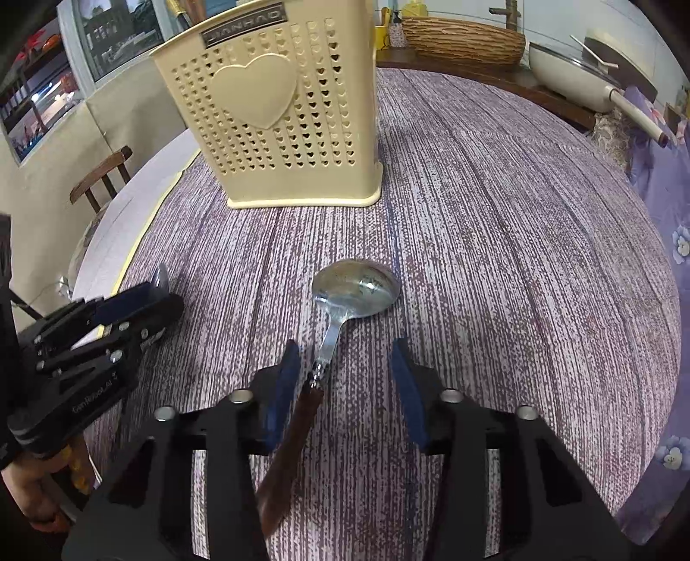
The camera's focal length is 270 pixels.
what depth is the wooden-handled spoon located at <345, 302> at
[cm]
13.4
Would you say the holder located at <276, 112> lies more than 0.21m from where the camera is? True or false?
false
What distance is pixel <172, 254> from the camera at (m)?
0.192
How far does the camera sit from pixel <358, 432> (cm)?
10.8
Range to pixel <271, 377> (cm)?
8.8
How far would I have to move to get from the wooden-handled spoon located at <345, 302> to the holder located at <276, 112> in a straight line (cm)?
11.8
